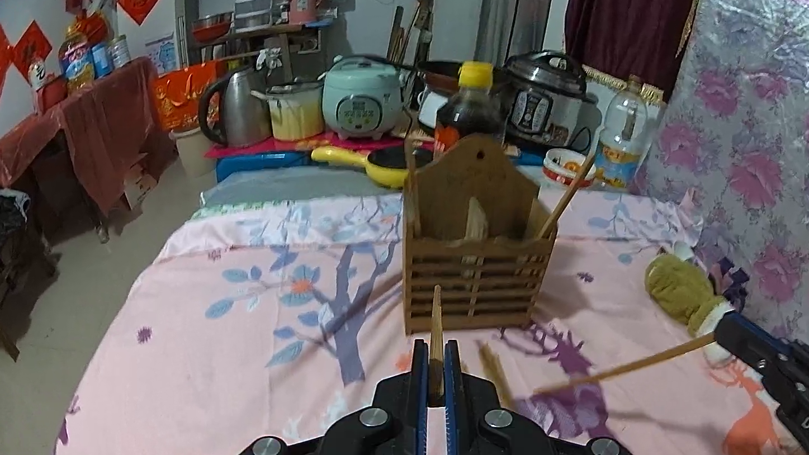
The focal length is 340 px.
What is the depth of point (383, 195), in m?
0.636
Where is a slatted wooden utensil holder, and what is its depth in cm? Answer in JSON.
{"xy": [473, 215], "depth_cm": 33.7}
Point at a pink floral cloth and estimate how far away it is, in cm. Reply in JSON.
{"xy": [265, 318], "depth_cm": 35.3}
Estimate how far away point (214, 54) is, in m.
1.525
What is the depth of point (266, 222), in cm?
49.4
